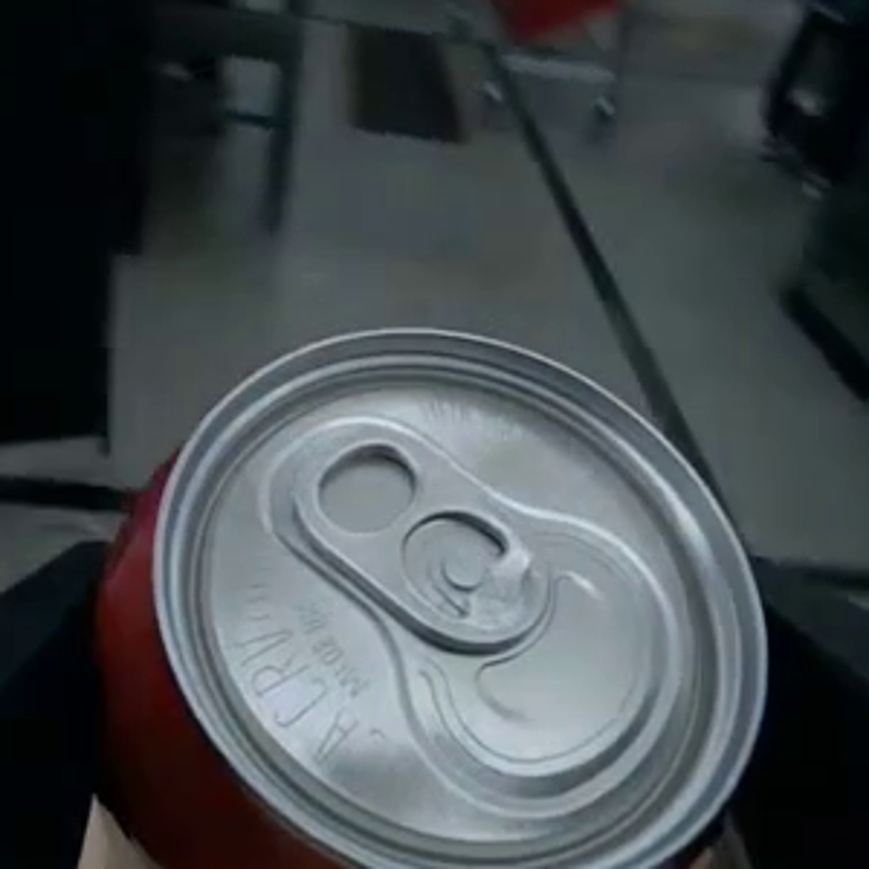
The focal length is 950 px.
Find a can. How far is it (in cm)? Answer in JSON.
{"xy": [430, 618], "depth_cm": 8.2}
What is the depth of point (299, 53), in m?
2.467
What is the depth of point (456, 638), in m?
0.082
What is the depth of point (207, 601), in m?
0.083
